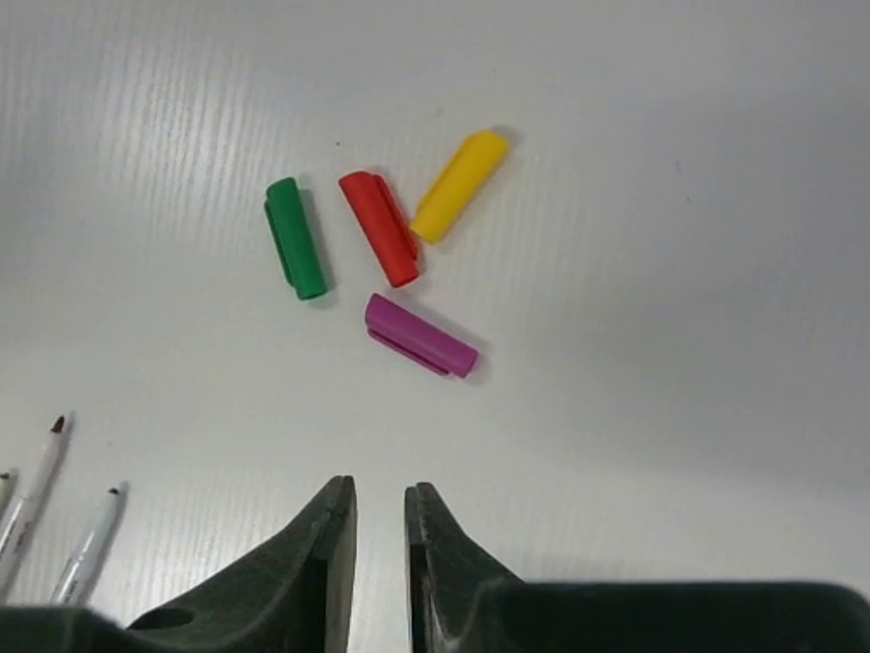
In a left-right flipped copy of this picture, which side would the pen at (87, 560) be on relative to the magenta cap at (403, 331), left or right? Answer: right
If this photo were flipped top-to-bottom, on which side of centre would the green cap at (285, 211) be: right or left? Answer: left
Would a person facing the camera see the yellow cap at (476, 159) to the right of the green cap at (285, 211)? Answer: no
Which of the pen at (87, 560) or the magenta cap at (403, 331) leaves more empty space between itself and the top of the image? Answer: the pen
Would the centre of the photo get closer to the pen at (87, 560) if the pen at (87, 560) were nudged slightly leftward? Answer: no
